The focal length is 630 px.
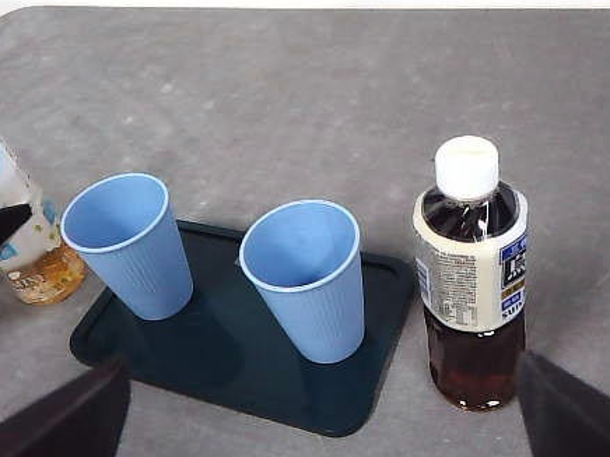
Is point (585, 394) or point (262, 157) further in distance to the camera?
point (262, 157)

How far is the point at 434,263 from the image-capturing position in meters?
0.333

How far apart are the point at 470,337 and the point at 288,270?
0.507 feet

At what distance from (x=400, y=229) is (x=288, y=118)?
0.213 metres

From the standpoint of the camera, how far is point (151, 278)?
0.493 meters

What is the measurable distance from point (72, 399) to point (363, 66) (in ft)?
2.212

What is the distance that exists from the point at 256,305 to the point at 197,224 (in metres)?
0.120

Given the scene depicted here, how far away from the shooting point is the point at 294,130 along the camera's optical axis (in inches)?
26.57

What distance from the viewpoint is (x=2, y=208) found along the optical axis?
0.483 metres

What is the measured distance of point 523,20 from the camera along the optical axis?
2.413ft

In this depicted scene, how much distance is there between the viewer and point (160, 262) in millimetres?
488

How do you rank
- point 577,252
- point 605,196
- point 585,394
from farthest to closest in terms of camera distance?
point 605,196
point 577,252
point 585,394

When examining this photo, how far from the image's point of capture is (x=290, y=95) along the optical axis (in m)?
0.720

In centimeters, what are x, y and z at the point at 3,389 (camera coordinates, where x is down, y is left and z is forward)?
(13.0, 24.2, 51.9)

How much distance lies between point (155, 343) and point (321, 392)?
0.147m

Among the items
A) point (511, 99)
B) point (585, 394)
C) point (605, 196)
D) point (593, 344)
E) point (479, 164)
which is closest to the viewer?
point (585, 394)

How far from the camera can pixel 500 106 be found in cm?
63.9

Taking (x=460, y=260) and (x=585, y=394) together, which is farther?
(x=460, y=260)

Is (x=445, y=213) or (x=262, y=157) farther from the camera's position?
(x=262, y=157)

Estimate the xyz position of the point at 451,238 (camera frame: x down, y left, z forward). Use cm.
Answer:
(0.5, -7.5, 31.9)

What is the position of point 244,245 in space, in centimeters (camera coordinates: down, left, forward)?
(1.1, 4.1, 42.7)

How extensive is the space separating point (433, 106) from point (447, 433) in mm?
357

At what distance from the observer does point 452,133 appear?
625mm
